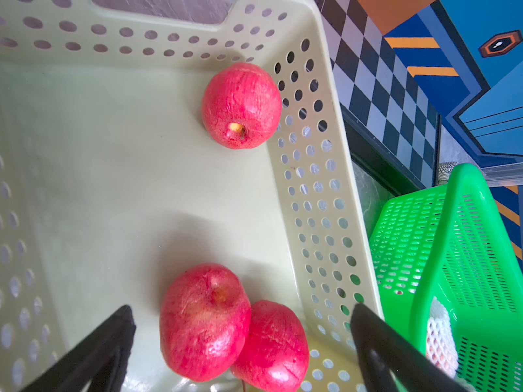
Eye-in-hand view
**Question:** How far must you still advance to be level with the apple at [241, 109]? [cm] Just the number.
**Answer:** 9.8

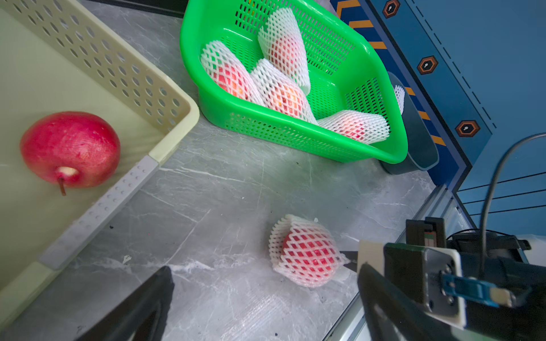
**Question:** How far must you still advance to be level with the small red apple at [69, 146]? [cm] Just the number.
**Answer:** 7.3

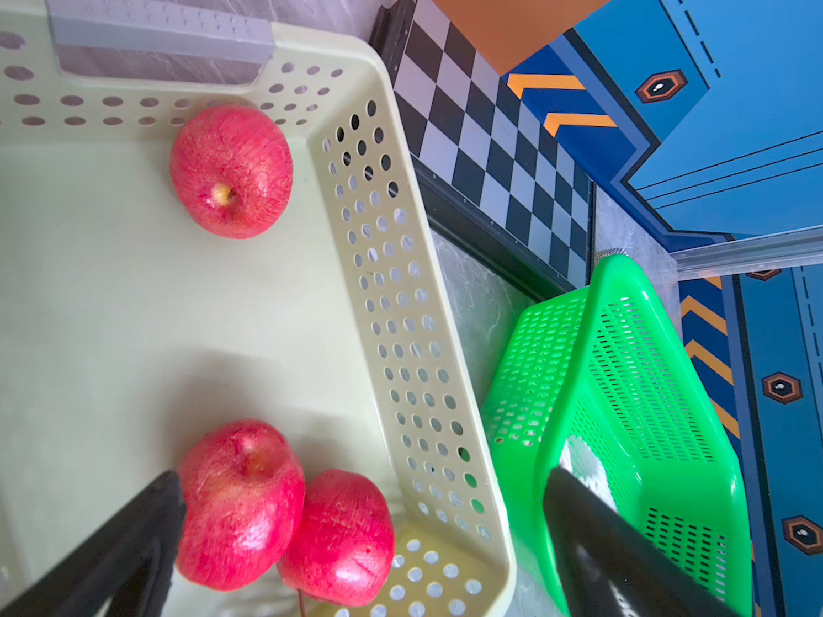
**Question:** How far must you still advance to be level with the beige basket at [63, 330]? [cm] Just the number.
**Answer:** 8.0

